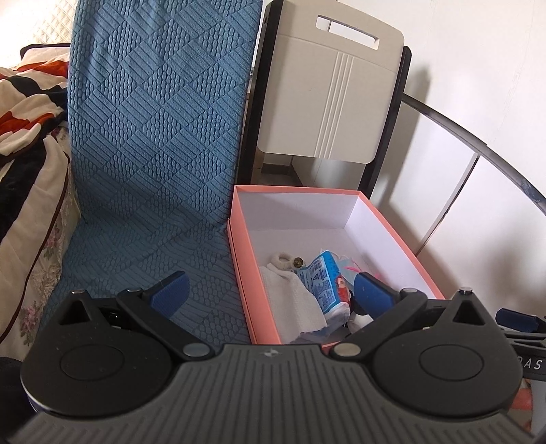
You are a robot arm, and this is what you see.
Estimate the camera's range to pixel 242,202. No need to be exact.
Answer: Roughly 52 centimeters.
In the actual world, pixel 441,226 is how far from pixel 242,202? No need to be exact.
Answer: Roughly 47 centimeters.
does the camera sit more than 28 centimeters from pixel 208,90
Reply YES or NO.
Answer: YES.
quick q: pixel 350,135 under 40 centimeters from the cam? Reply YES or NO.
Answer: NO.
